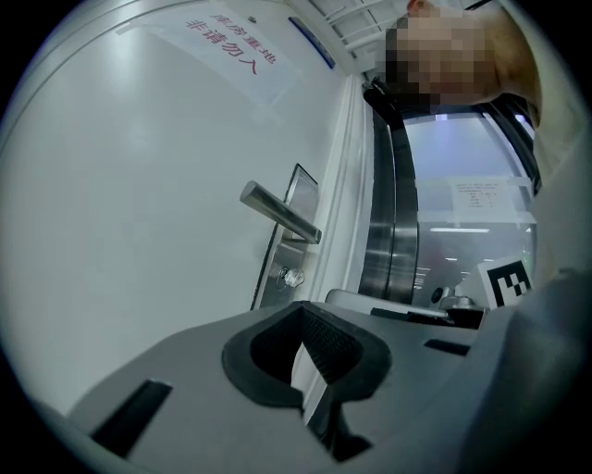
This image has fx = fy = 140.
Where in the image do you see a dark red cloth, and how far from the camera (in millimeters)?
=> This image doesn't seem to have a dark red cloth in it.
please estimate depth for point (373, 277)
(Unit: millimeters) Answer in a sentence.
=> In camera coordinates, point (373, 277) has a depth of 489mm.
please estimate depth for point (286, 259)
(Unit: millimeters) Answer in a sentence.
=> The camera sees point (286, 259) at a depth of 225mm.
